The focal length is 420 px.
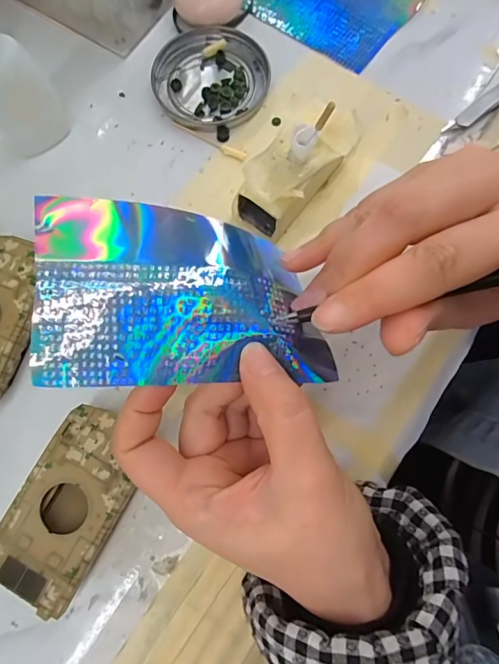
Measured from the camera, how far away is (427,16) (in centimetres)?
32.9

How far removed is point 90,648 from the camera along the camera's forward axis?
20.6 centimetres

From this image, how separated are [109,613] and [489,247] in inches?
9.47

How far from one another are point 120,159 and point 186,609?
0.28m

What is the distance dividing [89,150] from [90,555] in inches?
9.96

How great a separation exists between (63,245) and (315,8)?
0.29 m

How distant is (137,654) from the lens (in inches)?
8.11

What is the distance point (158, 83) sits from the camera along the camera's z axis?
30.4cm

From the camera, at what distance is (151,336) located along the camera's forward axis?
0.541ft

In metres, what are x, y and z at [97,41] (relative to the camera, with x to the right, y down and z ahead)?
(-0.112, -0.210, 0.308)

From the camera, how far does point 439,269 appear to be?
0.483ft

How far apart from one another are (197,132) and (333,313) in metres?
0.20

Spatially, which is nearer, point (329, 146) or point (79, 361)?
point (79, 361)

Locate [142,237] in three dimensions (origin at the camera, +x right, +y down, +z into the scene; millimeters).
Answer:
(-45, -38, 170)

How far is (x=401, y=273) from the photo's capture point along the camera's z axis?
0.493 ft

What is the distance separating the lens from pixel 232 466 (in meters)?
0.18

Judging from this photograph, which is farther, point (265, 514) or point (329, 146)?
point (329, 146)

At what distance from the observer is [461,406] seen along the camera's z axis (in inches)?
13.47

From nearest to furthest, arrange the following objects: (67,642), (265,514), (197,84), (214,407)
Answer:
(265,514), (214,407), (67,642), (197,84)

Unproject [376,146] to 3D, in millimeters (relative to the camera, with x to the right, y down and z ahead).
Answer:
(83, -124, 301)

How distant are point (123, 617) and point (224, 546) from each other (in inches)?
4.01

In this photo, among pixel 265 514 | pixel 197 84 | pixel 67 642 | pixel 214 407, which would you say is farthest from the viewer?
pixel 197 84
